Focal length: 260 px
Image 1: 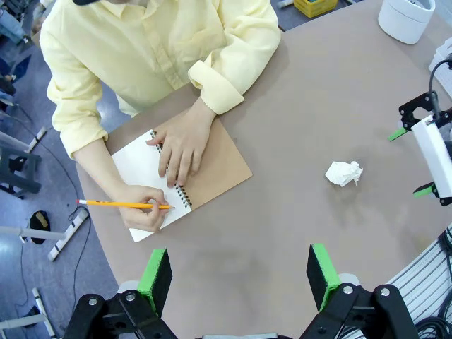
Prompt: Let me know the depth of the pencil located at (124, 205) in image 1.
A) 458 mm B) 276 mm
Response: A)

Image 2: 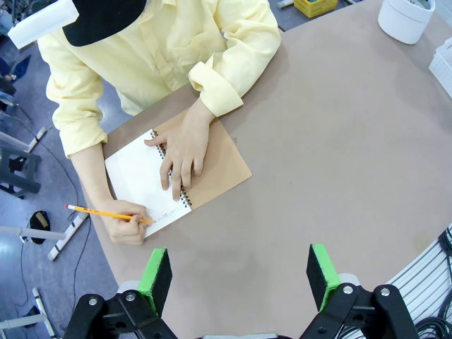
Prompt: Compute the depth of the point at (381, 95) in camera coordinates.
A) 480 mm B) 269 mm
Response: A)

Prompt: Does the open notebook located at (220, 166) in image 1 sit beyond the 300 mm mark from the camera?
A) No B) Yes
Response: B)

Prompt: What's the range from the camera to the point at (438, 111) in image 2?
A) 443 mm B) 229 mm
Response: A)

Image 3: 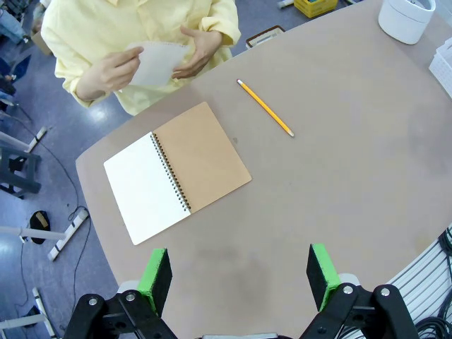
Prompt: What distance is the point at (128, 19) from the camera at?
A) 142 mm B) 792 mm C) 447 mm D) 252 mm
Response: C)

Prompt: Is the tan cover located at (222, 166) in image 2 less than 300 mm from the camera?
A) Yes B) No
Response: B)

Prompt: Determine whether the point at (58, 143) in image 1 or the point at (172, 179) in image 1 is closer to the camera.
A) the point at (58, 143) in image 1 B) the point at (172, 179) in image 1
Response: B)

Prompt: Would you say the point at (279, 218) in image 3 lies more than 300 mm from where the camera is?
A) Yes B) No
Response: A)

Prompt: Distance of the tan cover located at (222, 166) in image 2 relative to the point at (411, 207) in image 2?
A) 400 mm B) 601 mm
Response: A)

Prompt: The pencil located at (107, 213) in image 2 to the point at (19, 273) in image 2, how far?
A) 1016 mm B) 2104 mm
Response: B)

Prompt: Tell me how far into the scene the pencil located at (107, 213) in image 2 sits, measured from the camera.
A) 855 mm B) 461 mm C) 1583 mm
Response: B)

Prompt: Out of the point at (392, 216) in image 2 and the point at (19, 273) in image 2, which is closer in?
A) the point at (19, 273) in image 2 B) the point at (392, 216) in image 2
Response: B)

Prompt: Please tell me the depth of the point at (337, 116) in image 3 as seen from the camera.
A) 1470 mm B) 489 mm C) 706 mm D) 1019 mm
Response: B)

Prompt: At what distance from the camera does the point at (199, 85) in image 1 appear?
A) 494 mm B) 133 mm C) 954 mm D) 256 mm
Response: A)

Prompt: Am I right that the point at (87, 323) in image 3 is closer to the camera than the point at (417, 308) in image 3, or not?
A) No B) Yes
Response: B)

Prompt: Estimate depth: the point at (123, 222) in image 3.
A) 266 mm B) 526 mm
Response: B)

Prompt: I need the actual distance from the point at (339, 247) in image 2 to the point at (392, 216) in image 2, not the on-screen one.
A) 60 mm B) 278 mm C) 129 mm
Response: C)

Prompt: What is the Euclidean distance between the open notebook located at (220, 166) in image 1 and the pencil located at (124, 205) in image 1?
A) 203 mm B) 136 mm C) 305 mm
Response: A)

